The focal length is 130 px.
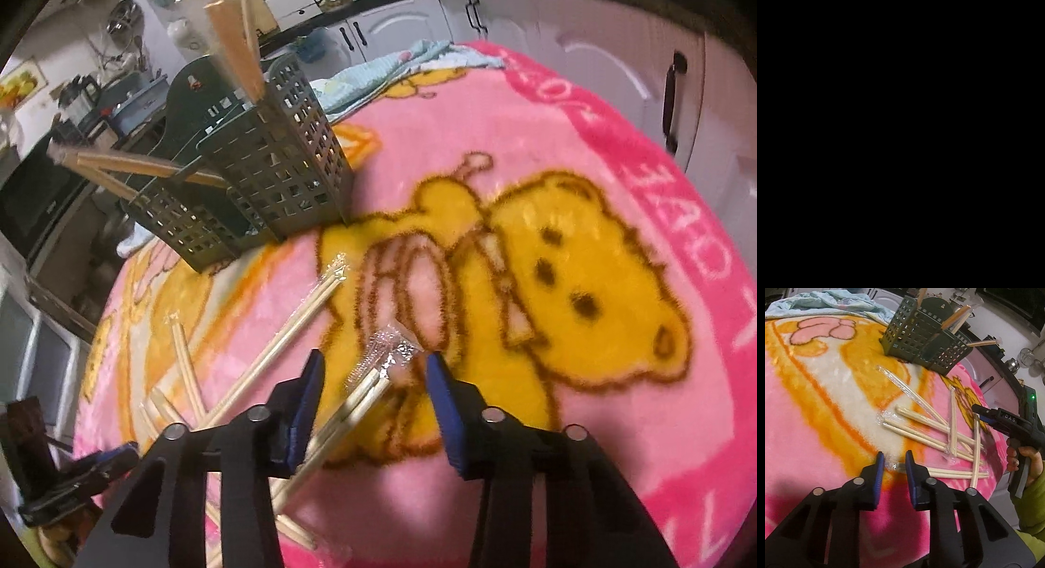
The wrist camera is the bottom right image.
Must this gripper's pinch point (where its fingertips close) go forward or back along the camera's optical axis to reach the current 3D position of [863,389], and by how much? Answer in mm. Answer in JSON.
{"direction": "forward", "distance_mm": 20}

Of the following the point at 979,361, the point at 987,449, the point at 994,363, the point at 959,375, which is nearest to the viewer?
the point at 987,449

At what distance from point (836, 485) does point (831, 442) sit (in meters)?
0.037

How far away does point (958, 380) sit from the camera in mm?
369

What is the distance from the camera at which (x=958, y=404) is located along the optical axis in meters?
0.278

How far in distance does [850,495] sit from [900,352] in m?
0.247

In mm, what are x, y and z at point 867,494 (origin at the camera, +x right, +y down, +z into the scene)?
(-21, 39, 68)

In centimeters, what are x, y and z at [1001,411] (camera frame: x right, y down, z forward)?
(17.8, -2.8, 19.6)

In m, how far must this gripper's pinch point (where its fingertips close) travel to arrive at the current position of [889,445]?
0.015

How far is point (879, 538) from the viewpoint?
0.266 ft

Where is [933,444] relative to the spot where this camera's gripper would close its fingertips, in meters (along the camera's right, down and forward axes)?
(0.048, -0.012, 0.032)

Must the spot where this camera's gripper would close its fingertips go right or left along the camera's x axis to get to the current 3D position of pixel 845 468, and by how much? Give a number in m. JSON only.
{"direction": "left", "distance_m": 0.036}

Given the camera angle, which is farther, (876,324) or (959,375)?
(959,375)

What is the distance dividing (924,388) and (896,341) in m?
0.100

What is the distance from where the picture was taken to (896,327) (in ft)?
0.626

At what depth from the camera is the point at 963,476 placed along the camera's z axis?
6.51 inches

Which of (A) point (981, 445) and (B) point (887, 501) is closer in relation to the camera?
(B) point (887, 501)

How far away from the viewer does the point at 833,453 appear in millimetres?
98

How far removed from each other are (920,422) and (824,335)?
0.742 feet

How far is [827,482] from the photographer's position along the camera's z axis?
0.277ft

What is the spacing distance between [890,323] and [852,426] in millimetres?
234

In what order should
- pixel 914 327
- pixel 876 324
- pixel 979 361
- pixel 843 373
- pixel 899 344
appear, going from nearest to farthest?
pixel 843 373
pixel 914 327
pixel 899 344
pixel 876 324
pixel 979 361

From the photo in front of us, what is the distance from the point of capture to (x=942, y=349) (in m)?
0.237

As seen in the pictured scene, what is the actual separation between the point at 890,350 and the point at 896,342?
0.019 m

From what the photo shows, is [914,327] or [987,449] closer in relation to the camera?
[914,327]

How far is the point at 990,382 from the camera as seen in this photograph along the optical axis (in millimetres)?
522

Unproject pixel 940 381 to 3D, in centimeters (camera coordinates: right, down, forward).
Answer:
(8.3, -10.6, 28.5)
